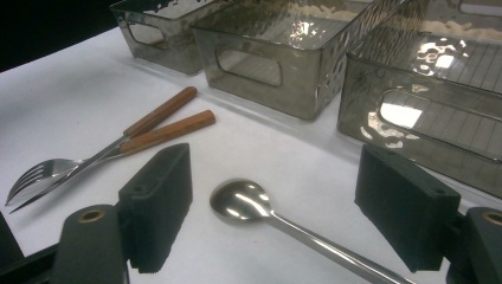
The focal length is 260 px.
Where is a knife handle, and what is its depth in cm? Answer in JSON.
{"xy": [147, 123], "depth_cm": 27.3}
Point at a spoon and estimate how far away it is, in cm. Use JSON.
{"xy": [239, 201], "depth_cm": 20.2}
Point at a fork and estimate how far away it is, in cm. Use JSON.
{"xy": [49, 172], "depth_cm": 23.0}
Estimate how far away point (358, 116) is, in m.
0.215
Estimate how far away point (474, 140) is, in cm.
21.5
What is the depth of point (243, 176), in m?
0.222
